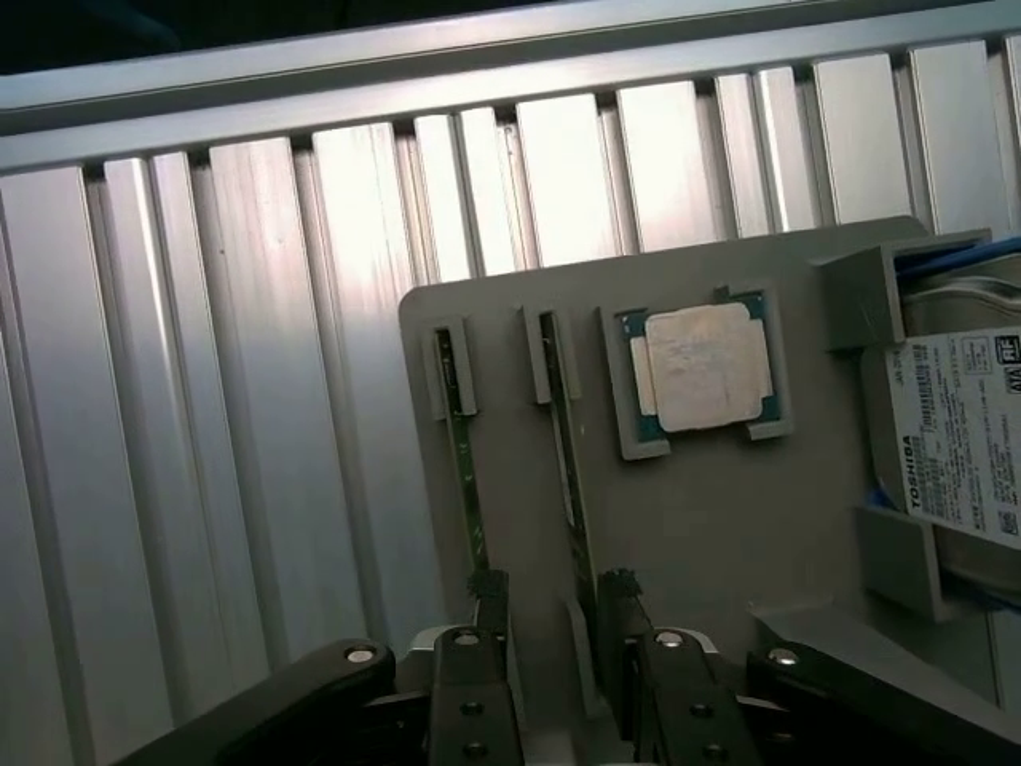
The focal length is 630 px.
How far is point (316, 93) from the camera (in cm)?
24.4
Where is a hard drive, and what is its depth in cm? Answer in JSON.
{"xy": [957, 431], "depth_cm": 18.8}
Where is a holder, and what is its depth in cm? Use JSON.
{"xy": [718, 527], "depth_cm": 23.9}
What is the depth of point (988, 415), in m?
0.176
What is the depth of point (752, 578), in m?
0.240
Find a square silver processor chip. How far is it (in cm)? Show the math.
Pixel: (699, 366)
Endpoints: (635, 376), (768, 354)
Span in pixels = √((768 - 635)² + (376 - 354)²) = 135 px
True span ≈ 4.9 cm
Depth = focal length × true span / span in pixels = 630 × 4.9 / 135 = 22.9 cm
